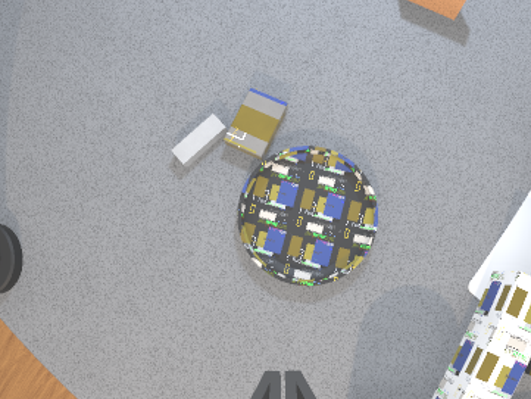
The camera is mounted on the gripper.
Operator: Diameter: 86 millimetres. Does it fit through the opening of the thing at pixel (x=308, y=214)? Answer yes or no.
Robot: yes
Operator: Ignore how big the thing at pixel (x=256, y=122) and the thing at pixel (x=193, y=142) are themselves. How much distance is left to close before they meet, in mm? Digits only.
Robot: 5
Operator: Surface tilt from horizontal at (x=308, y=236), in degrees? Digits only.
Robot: 0
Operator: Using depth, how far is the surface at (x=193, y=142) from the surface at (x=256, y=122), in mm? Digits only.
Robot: 72
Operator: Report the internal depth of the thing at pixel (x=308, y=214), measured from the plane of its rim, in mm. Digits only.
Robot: 13
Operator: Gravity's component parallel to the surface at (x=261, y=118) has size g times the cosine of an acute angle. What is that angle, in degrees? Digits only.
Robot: 90
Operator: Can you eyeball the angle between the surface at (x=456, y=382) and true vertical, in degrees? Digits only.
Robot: 0
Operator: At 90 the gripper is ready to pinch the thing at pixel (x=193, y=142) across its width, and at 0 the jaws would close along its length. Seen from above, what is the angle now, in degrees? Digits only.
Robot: 41
